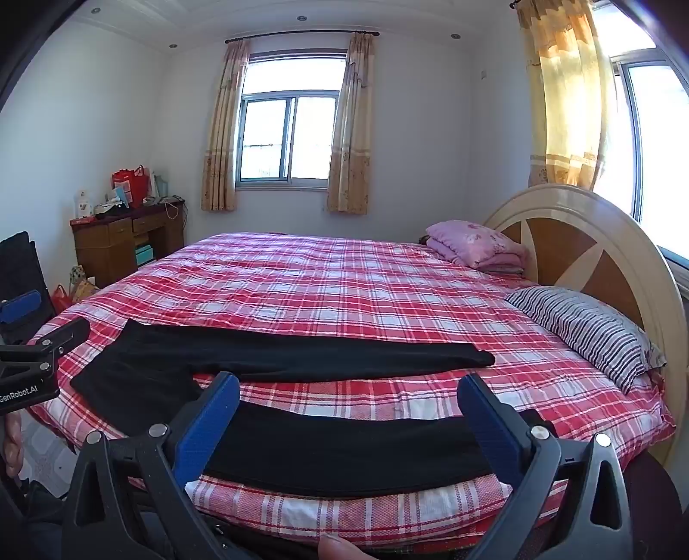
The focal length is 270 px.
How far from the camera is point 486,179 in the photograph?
1.77m

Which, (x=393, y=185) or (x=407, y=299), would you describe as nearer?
(x=407, y=299)

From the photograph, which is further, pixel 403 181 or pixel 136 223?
pixel 403 181

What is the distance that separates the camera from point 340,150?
2.07m

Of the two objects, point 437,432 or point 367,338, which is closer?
point 437,432

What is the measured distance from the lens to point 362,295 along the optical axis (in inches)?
32.49

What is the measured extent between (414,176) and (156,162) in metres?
2.81

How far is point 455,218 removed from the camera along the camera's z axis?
7.688 feet

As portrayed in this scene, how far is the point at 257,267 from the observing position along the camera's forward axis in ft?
3.25

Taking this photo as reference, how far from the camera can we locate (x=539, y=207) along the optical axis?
1.09 m

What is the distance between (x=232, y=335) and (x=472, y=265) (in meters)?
1.10

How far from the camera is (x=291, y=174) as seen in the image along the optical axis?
7.613ft

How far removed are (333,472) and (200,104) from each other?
3.18 metres

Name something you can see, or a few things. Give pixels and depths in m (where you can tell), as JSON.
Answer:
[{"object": "folded pink blanket", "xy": [473, 246], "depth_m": 1.208}, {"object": "striped pillow", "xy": [590, 332]}, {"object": "round headboard", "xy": [603, 241]}]

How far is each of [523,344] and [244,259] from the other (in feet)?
3.54

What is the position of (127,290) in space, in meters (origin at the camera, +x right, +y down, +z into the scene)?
(-0.715, -0.020, 0.643)

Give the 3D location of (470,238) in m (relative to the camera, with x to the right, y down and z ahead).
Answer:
(0.646, -0.306, 1.258)

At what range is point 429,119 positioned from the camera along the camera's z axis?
2.00 meters
